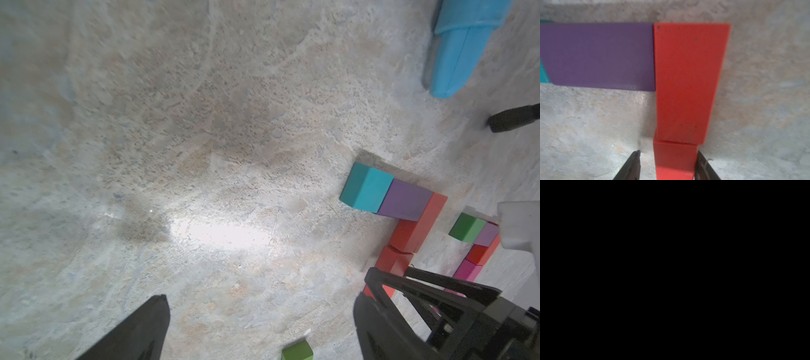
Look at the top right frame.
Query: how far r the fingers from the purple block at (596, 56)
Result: Something like 8.5 centimeters.
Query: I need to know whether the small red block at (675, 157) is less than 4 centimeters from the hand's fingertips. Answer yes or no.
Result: yes
